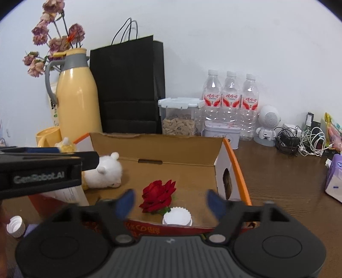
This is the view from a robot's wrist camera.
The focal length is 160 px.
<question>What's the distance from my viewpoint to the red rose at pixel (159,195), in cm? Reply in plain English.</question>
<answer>Looking through the camera, the red rose at pixel (159,195) is about 21.8 cm away.</answer>
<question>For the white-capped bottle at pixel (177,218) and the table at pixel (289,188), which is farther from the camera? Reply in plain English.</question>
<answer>Of the white-capped bottle at pixel (177,218) and the table at pixel (289,188), the more remote from the camera is the table.</answer>
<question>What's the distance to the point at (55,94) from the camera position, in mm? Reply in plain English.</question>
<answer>The camera sees the point at (55,94) at a depth of 341 mm.</answer>
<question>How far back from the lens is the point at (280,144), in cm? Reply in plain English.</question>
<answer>The point at (280,144) lies at roughly 45.7 cm from the camera.</answer>
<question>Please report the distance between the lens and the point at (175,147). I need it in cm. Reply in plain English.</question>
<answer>The range from the camera to the point at (175,147) is 34.8 cm.</answer>
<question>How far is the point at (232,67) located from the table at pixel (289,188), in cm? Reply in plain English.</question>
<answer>The table at pixel (289,188) lies at a distance from the point at (232,67) of about 41.4 cm.</answer>
